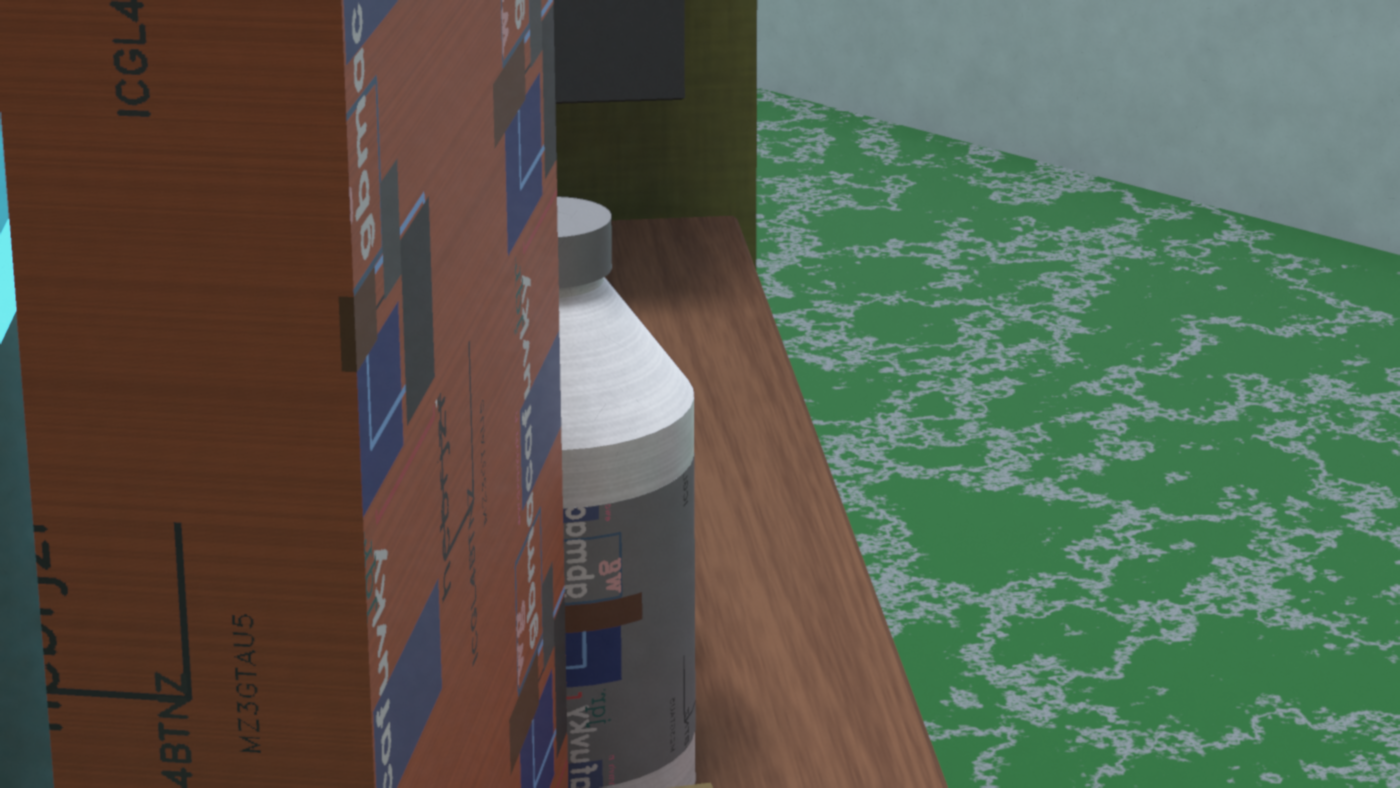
more distant of the spot at <980, 566> / the spot at <1046, 205> = spot at <1046, 205>
the spot at <596, 607> camera depth (m) = 0.86
distance from camera to the spot at <1007, 553> (m) = 2.99
3D distance between the spot at <547, 363> and the spot at <1254, 626> (m) = 2.12
the spot at <1254, 626> depth estimate (m) = 2.86
